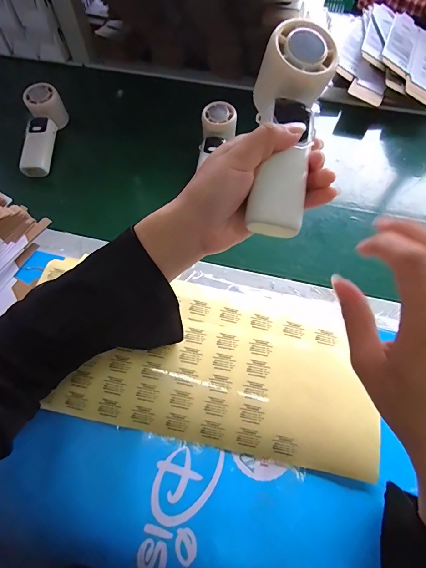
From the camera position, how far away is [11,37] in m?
0.638

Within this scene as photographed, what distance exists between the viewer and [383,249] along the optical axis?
180 mm

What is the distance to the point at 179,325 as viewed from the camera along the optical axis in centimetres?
31.0

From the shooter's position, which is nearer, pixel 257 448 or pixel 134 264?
pixel 134 264

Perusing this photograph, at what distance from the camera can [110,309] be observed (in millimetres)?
258

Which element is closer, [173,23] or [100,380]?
[100,380]

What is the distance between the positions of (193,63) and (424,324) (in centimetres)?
69.5

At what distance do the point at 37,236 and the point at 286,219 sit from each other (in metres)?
0.355

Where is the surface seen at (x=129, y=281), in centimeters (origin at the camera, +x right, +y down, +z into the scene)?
(-6.9, -0.2, 25.5)

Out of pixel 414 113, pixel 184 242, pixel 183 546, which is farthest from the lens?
pixel 414 113

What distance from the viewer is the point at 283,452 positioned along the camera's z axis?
30.9cm

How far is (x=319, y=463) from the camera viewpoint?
30.4 cm

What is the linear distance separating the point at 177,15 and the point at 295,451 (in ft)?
2.452

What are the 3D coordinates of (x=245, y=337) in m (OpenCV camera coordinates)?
(0.036, 0.060, 0.348)

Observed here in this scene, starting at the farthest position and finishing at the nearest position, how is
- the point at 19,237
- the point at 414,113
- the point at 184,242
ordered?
the point at 414,113 > the point at 19,237 > the point at 184,242

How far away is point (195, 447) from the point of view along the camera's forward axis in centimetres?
31.8

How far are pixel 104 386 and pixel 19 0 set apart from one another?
0.685 meters

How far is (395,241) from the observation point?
17.5cm

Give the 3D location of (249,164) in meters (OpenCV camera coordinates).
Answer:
(0.025, -0.084, 0.219)

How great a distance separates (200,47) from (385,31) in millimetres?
369

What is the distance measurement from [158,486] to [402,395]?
0.243 m

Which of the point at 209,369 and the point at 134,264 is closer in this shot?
the point at 134,264

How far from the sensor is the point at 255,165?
8.71 inches
